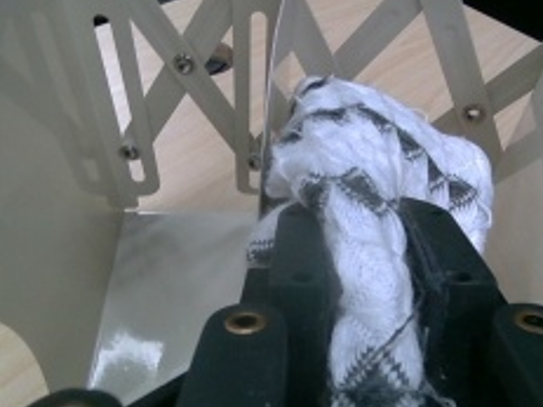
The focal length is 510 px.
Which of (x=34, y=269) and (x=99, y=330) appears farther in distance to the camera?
(x=99, y=330)

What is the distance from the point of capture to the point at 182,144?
1.081ft

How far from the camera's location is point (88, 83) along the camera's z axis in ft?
0.744

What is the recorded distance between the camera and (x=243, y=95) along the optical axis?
21.9 cm

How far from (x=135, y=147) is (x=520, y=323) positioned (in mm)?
218

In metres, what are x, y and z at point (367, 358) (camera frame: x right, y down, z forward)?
(0.015, 0.024, 0.078)

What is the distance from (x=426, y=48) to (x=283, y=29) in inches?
11.09

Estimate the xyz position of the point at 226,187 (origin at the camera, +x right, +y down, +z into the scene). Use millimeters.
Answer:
(-26, -10, 305)

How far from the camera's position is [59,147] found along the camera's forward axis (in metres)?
0.205

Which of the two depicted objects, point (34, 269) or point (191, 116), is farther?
point (191, 116)

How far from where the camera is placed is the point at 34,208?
0.183 m

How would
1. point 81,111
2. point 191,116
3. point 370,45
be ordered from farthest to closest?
point 191,116 → point 81,111 → point 370,45

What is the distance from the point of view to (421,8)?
18.4cm

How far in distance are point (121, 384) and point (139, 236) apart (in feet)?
0.266

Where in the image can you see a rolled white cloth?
[377,196]

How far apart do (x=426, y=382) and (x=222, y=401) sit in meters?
0.037

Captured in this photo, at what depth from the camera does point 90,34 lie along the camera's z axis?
0.684ft

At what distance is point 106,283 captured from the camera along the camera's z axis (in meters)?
0.256
